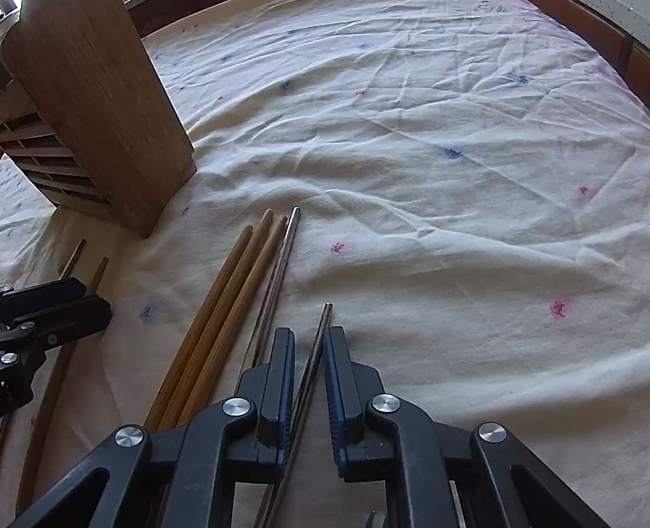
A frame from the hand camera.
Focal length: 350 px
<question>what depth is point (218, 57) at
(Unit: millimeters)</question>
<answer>302 millimeters.</answer>
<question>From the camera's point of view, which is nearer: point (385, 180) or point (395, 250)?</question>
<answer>Point (395, 250) is the nearer one.</answer>
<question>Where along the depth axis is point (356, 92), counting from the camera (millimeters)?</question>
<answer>211 millimeters.</answer>
